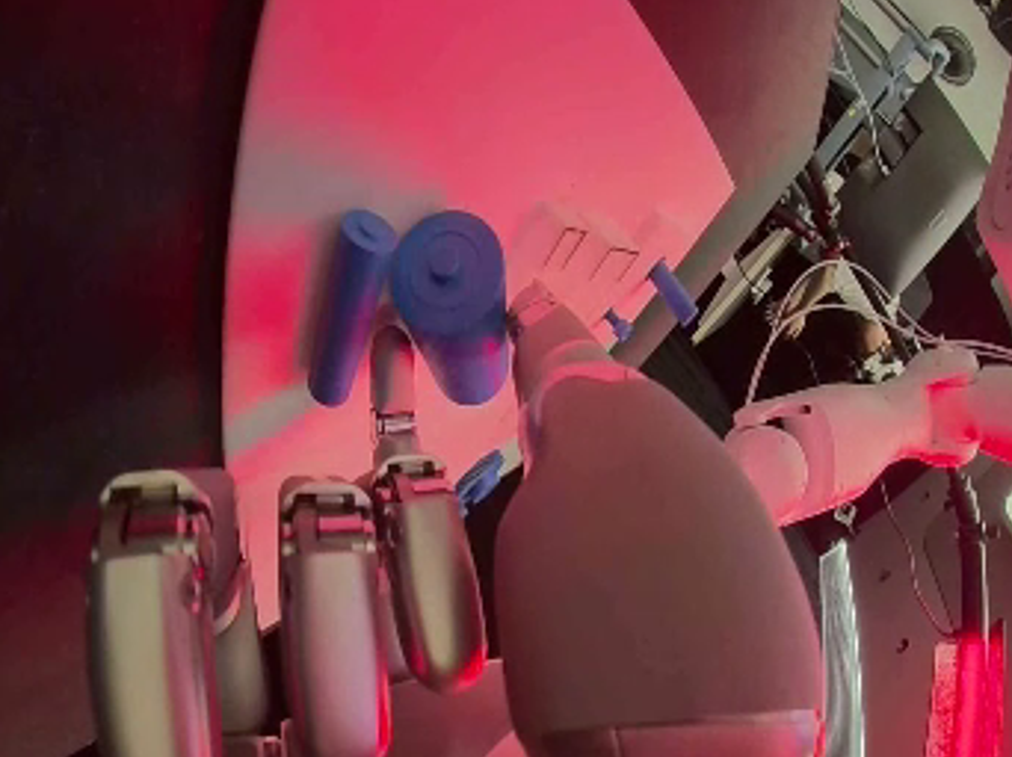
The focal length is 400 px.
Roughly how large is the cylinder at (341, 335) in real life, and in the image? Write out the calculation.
Actual span ≈ 4.9 cm
Edges: (325, 402), (373, 213)
Span in the image = √((373 - 325)² + (402 - 213)²) = 195 px
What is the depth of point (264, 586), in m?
0.223
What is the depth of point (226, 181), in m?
0.068
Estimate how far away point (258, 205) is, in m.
0.073
